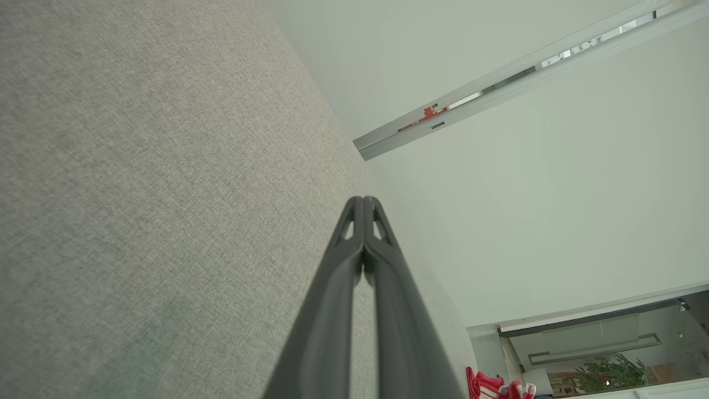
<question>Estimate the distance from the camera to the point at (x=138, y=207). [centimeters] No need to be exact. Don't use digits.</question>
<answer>Fourteen centimetres</answer>
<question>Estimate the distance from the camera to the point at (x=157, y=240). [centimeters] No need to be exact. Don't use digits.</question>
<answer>Fourteen centimetres</answer>
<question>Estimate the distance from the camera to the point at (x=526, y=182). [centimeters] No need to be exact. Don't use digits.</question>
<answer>Seventy-eight centimetres</answer>
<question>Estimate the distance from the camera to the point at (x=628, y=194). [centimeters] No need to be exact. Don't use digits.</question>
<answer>Seventy-five centimetres</answer>
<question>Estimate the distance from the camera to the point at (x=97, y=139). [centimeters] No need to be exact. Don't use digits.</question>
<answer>Thirteen centimetres</answer>
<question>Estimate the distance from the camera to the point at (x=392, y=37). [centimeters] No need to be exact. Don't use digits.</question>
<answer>Sixty-two centimetres</answer>
